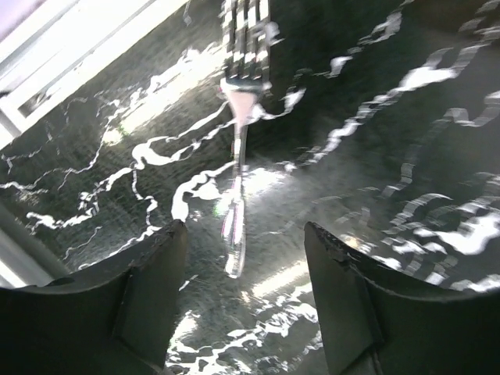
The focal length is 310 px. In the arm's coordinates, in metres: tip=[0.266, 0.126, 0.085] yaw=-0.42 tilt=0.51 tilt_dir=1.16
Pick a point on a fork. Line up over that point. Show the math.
Fork: pixel (245, 17)
Where the gripper would land: (248, 182)
Offset right in the picture ≈ -0.004 m
Offset up in the picture ≈ 0.104 m
Picture right, in the arm's axes = (cos(yaw), sin(yaw)) = (cos(-0.42), sin(-0.42)) = (0.913, -0.408)
Picture up, in the arm's axes = (-sin(yaw), cos(yaw)) = (0.408, 0.913)
Move = offset right × picture right + offset up × picture up = -0.004 × (0.913, -0.408) + 0.104 × (0.408, 0.913) = (0.039, 0.097) m
New position = tip + move = (0.266, 0.126) + (0.039, 0.097) = (0.305, 0.223) m
Length of the move = √(0.039² + 0.097²) = 0.105 m
Lined up before the move (within 0.02 m)? 0.105 ≥ 0.02, so no
